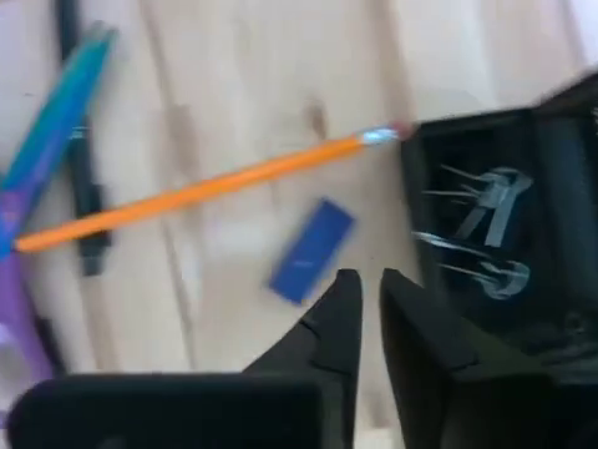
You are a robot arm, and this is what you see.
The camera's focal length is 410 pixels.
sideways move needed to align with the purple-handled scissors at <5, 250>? Estimate: 159 mm left.
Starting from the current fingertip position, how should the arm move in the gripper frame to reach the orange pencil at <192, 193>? Roughly 82 mm left, 1 mm up and 93 mm forward.
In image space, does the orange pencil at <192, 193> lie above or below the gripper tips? The orange pencil at <192, 193> appears above the gripper tips in the image.
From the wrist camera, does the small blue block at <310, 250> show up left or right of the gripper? It's left for the small blue block at <310, 250>.
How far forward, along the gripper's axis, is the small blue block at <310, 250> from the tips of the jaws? Around 93 mm to go.
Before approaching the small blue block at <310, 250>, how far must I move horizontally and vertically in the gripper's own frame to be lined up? To line the gripper up with the small blue block at <310, 250> in its own frame, it should move 26 mm left and 29 mm down.
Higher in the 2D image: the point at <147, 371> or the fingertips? The fingertips are higher in the 2D image.
